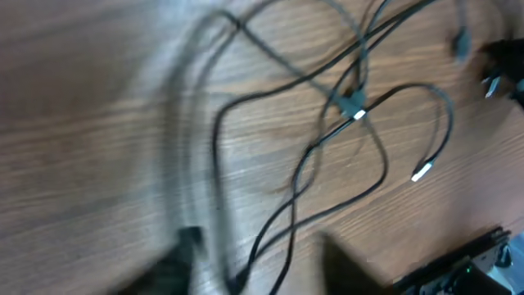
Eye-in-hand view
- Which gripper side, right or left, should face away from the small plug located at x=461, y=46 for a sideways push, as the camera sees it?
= left
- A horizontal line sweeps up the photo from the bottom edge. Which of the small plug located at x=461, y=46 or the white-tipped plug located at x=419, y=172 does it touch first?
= the white-tipped plug
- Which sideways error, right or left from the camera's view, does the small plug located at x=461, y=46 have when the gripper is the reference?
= right
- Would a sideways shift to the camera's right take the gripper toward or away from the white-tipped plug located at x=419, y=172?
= toward
